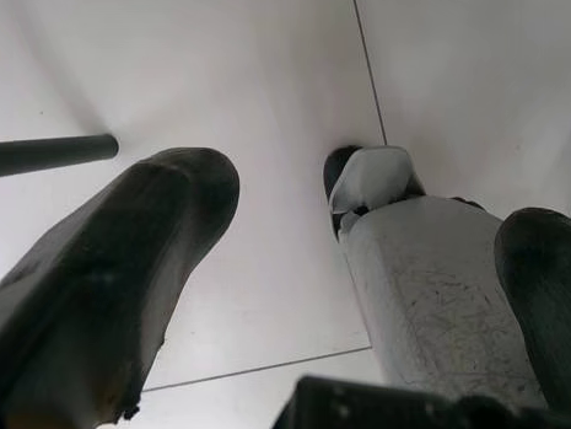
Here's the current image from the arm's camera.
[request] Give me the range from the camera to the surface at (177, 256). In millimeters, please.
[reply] That's 78 mm.
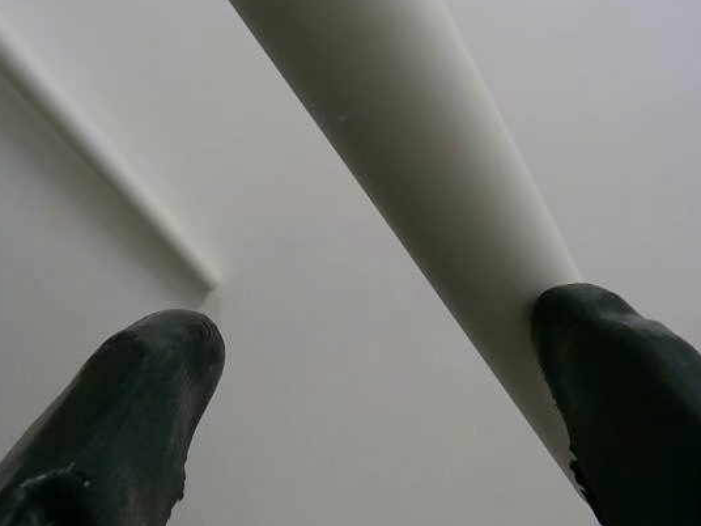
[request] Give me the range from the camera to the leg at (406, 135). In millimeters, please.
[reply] That's 84 mm.
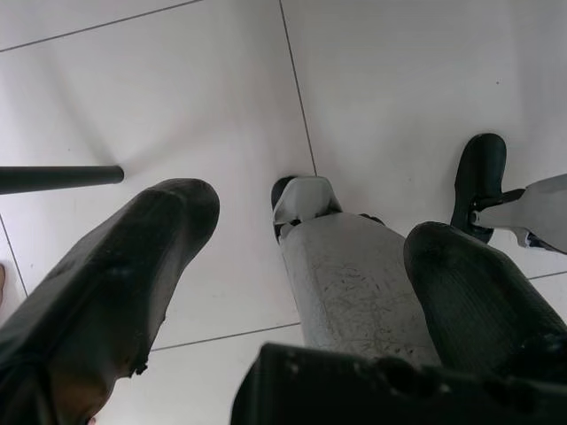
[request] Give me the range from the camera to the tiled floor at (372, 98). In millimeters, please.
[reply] That's 564 mm.
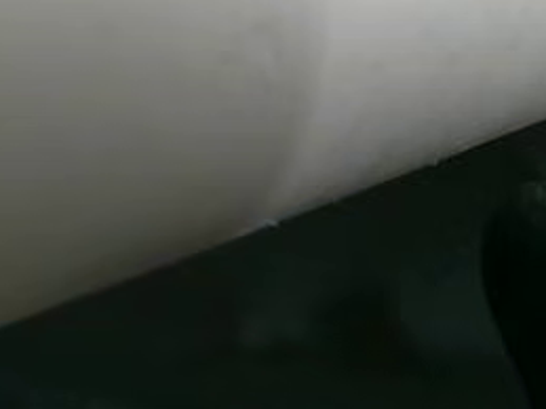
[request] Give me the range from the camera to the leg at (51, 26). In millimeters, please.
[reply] That's 42 mm.
